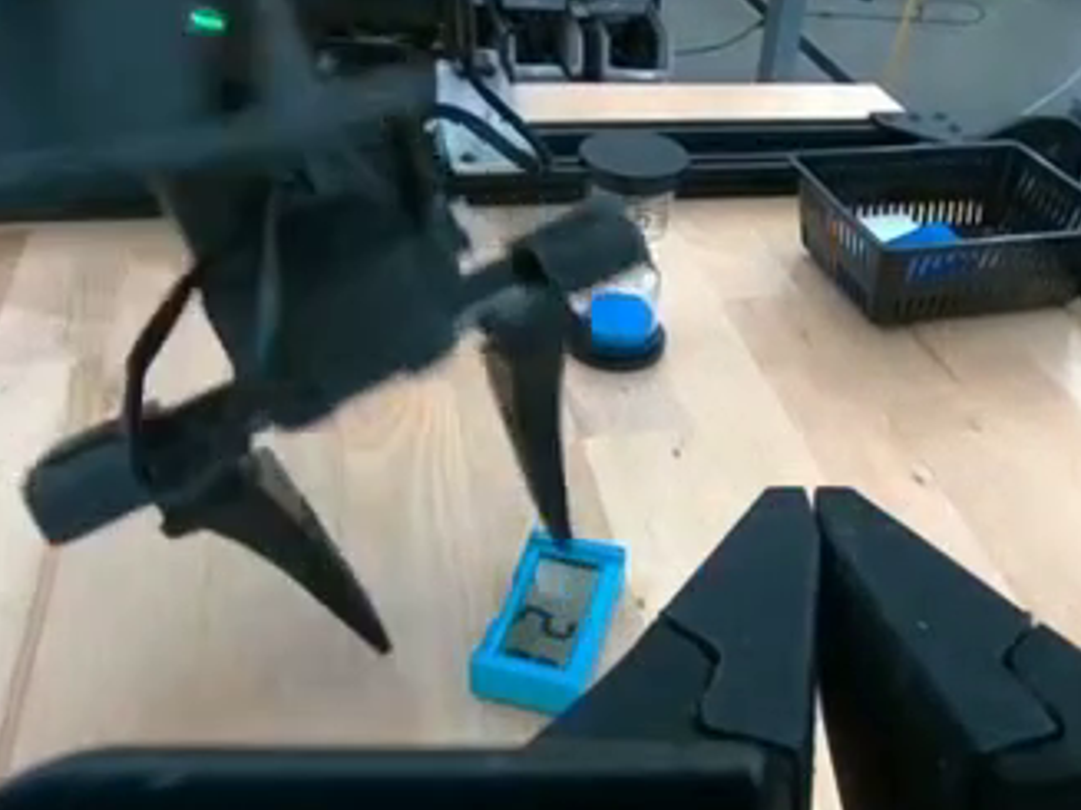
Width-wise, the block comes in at 36 mm.
